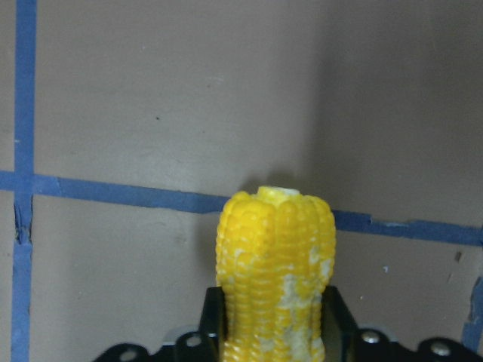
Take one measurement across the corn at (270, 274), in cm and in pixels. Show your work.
Real size ≈ 4.6 cm
Endpoints: (216, 274), (331, 274)
Size in the image = 331 − 216 = 115 px
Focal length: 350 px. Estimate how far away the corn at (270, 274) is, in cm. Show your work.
Distance from the camera = focal length × real size / size in the image = 350 × 4.6 / 115 = 14.0 cm
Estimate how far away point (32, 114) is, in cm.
17.1
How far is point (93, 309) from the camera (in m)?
0.18
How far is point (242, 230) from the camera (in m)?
0.13
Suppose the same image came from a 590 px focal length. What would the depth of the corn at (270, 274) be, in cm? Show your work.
Distance from the camera = focal length × real size / size in the image = 590 × 4.6 / 115 = 23.6 cm
